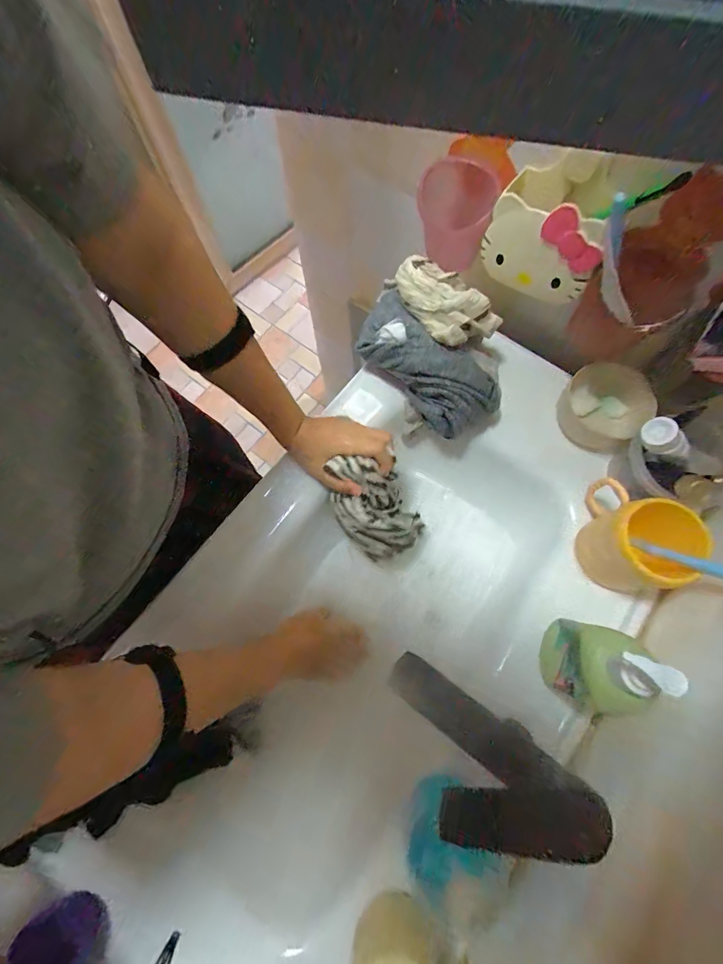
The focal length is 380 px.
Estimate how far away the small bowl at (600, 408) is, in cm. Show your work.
Edge pixels: (556, 408), (657, 408)
Actual size ≈ 13.5 cm
Size in pixels = 657 − 556 = 101 px
Distance = focal length × actual size ÷ size in pixels = 380 × 13.5 ÷ 101 = 50.8 cm
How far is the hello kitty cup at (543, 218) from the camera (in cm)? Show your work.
Edge pixels: (567, 152), (566, 304)
Actual size ≈ 16.4 cm
Size in pixels = √((567 − 566)² + (304 − 152)²) = 152 px
Distance = focal length × actual size ÷ size in pixels = 380 × 16.4 ÷ 152 = 41.0 cm
